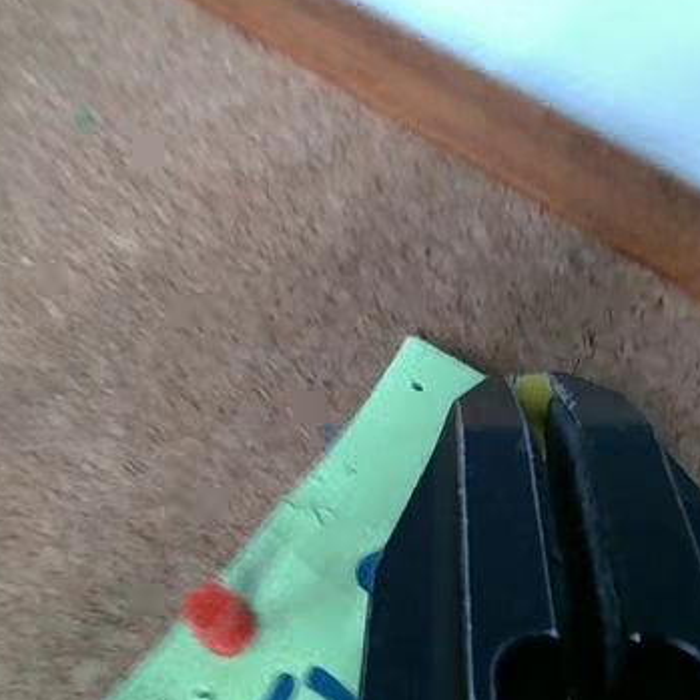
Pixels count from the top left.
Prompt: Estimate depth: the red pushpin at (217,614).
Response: 106 mm, roughly.

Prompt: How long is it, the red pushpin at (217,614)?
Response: around 11 mm

